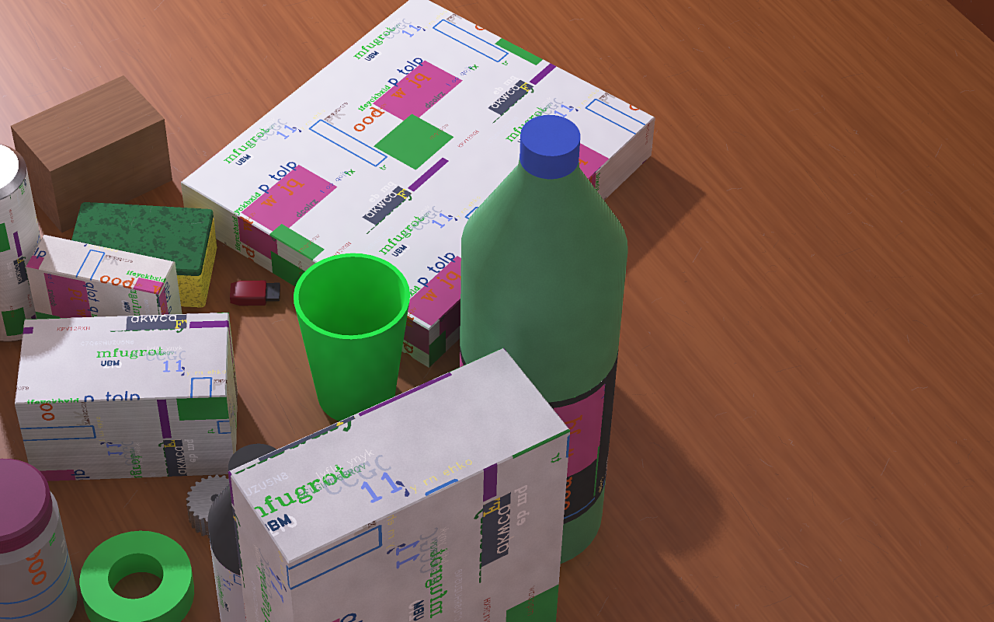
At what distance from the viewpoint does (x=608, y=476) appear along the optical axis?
129.6cm

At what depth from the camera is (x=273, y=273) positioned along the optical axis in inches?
55.23

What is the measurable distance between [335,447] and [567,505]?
0.700 ft

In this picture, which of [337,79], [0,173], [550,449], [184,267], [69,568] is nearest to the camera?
[550,449]

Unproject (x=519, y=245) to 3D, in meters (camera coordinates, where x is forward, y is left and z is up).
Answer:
(1.068, -0.011, 0.033)

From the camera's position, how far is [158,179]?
57.20 inches

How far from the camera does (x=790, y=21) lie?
1590 millimetres

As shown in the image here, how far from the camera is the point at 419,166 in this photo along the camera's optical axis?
1.421 metres

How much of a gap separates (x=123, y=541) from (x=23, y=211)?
0.215m

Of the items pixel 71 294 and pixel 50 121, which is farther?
pixel 50 121

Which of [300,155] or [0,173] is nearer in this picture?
[0,173]

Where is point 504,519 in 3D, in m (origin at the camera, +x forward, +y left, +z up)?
(1.073, -0.004, -0.107)

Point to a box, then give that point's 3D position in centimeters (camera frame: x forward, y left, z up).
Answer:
(404, 157), at (142.7, 6.3, 10.4)

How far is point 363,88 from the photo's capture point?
1.473m

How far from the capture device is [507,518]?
107.4 cm

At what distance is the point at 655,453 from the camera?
4.294ft

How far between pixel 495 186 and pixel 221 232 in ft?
0.614

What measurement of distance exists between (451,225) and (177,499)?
0.854 ft

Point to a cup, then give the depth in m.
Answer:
(352, 309), 1.317 m
